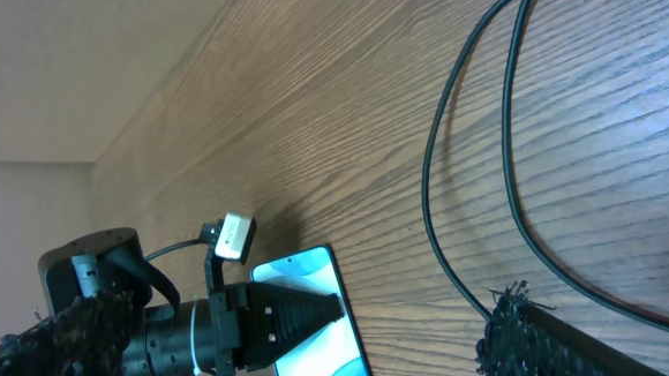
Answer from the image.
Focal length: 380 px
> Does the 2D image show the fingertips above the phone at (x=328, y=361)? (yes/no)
Yes.
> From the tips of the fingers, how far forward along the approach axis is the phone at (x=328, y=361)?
15.6cm.
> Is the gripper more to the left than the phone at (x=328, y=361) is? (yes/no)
Yes.
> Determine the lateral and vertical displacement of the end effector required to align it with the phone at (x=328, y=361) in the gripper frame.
Right 1.2cm and down 20.9cm.
